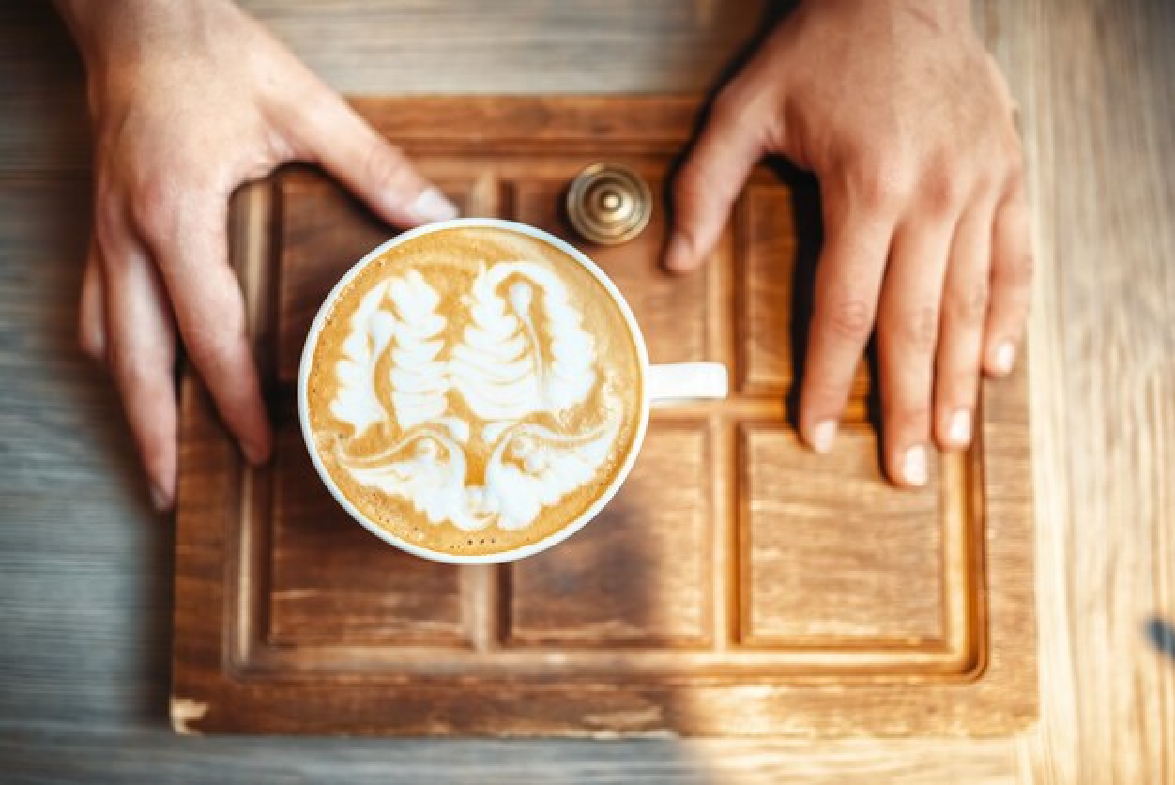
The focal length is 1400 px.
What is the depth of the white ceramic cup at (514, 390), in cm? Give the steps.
Edge pixels: (351, 517), (601, 268)
Real size ≈ 11.3 cm
Size in the image = √((601 − 351)² + (517 − 268)²) = 353 px
Distance from the camera = focal length × real size ÷ size in the image = 1400 × 11.3 ÷ 353 = 44.8 cm
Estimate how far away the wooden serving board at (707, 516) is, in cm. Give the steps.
Edge pixels: (180, 413), (1029, 413)
Real size ≈ 30.4 cm
Size in the image = 1029 − 180 = 849 px
Distance from the camera = focal length × real size ÷ size in the image = 1400 × 30.4 ÷ 849 = 50.1 cm
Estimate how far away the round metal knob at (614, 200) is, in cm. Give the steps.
Edge pixels: (564, 205), (653, 205)
Real size ≈ 3.2 cm
Size in the image = 653 − 564 = 89 px
Distance from the camera = focal length × real size ÷ size in the image = 1400 × 3.2 ÷ 89 = 50.3 cm
